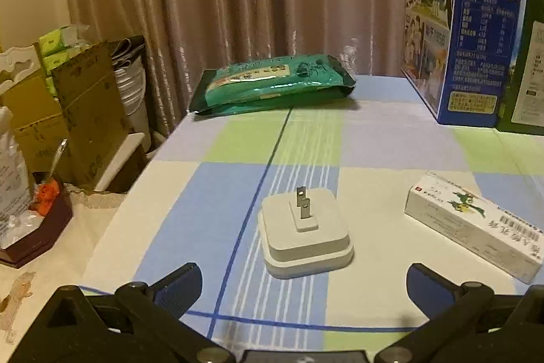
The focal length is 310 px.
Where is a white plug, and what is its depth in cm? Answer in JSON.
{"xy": [304, 233], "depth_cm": 19.7}
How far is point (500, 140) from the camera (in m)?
0.33
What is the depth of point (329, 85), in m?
0.36
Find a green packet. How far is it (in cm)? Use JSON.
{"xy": [283, 81], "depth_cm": 36.4}
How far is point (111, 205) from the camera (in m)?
0.64
